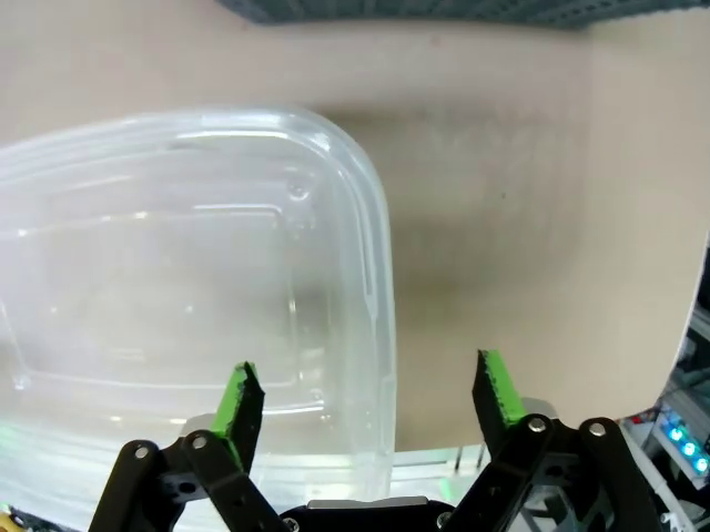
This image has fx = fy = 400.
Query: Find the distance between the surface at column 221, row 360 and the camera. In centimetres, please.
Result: 23.2 centimetres
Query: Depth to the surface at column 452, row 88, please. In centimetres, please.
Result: 18.4 centimetres
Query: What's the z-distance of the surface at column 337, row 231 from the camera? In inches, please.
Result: 8.2 inches
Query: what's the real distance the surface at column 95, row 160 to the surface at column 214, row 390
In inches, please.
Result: 6.3 inches
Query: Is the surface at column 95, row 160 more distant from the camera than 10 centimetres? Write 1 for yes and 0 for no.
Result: 1
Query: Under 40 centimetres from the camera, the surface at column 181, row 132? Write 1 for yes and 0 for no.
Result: 1
